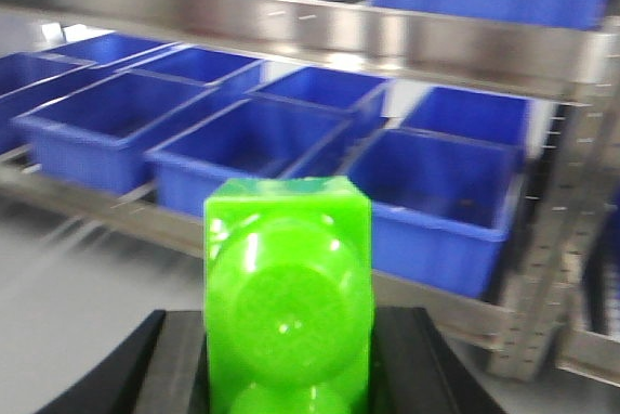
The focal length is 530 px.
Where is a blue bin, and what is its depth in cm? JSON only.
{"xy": [433, 254], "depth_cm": 108.2}
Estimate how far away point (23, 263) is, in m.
1.70
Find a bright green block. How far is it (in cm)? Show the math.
Pixel: (287, 302)
Edge pixels: (205, 326), (372, 326)
Span in the image = 372 - 205 = 167 px
True span ≈ 3.2 cm
Distance from the camera = focal length * true span / span in the image = 530 * 3.2 / 167 = 10.2 cm
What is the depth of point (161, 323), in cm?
11.4
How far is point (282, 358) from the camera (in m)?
0.10
